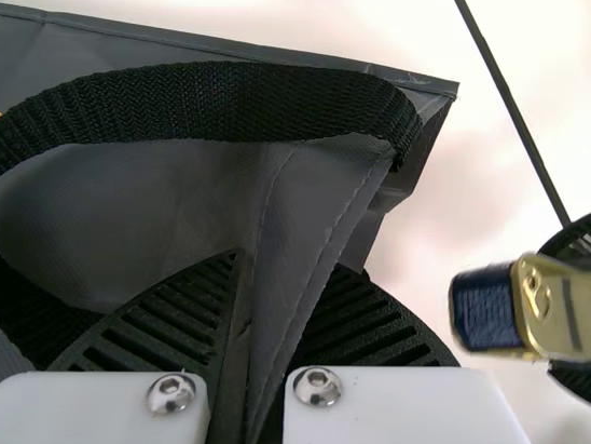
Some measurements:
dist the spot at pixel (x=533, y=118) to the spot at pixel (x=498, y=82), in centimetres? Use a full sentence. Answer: The segment joining the spot at pixel (x=533, y=118) and the spot at pixel (x=498, y=82) has a length of 6.2 cm.
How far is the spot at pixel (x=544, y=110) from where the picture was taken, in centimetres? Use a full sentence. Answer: The range from the camera to the spot at pixel (x=544, y=110) is 52.5 cm.
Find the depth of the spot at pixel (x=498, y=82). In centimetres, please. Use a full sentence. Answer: Looking through the camera, the spot at pixel (x=498, y=82) is about 51.2 cm away.
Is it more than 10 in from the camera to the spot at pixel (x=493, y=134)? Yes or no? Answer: Yes.
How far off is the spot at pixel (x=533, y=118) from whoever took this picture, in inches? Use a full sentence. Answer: From the lens, the spot at pixel (x=533, y=118) is about 20.3 in away.
